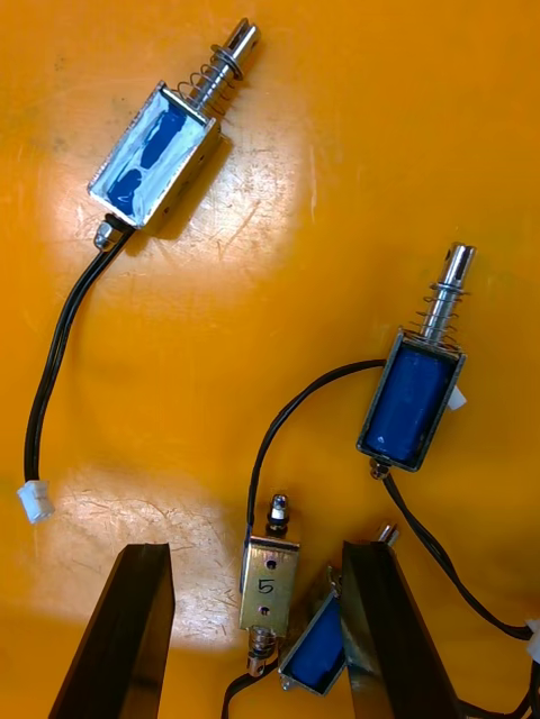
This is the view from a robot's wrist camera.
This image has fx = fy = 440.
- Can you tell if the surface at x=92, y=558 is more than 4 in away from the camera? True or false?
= true
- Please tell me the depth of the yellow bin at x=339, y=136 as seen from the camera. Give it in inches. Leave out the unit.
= 4.2
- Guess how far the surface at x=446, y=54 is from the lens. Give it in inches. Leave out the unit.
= 4.0
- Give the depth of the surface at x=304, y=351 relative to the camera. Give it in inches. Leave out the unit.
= 4.6
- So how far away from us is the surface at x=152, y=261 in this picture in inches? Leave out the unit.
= 4.6
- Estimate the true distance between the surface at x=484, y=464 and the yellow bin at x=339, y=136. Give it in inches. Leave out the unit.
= 3.7
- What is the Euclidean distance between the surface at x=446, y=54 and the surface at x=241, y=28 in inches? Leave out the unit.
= 1.9
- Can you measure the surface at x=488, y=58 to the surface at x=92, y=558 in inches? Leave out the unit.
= 6.8
